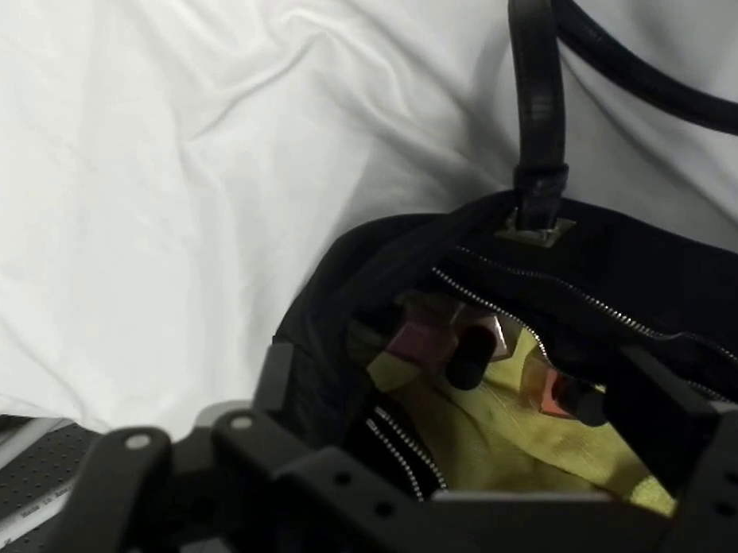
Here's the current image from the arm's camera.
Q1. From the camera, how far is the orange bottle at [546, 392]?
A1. 0.315m

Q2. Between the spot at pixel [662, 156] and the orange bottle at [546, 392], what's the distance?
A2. 0.136m

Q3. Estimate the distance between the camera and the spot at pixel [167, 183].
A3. 0.349m

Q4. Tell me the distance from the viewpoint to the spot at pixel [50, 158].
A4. 0.353m

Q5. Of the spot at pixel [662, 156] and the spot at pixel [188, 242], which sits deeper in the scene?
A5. The spot at pixel [188, 242]

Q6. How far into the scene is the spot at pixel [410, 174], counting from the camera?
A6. 0.328m

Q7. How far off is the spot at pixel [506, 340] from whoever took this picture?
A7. 0.315m

